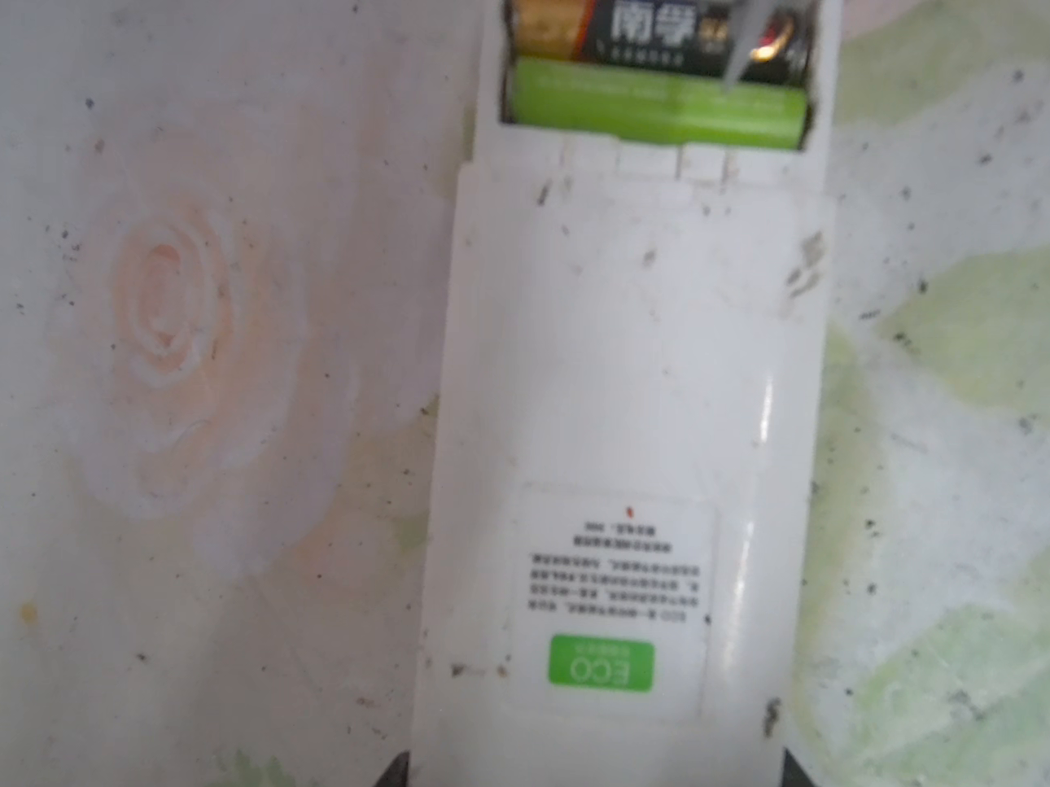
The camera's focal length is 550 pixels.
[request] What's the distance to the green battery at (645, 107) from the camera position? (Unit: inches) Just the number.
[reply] 3.1
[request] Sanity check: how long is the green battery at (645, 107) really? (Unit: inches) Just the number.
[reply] 1.7
